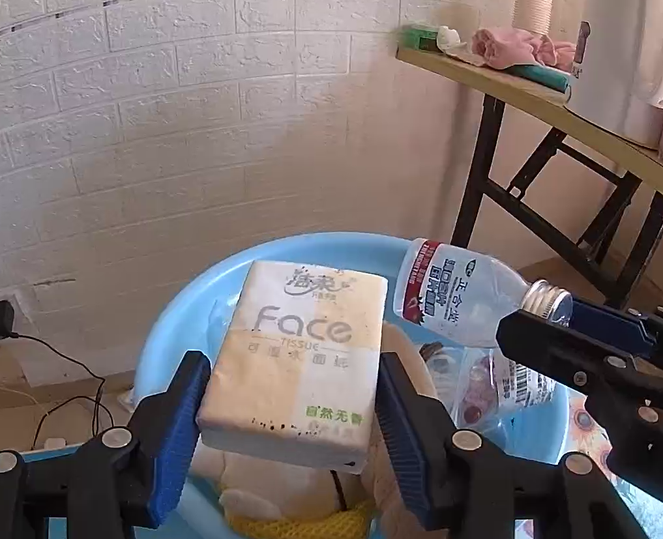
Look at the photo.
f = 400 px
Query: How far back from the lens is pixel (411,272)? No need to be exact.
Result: I'd say 18 cm.
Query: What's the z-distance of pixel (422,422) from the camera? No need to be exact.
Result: Approximately 9 cm.
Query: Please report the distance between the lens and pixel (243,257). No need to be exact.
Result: That's 29 cm.
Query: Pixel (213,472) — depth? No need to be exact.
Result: Maybe 16 cm.
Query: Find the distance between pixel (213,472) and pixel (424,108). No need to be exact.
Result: Roughly 76 cm.
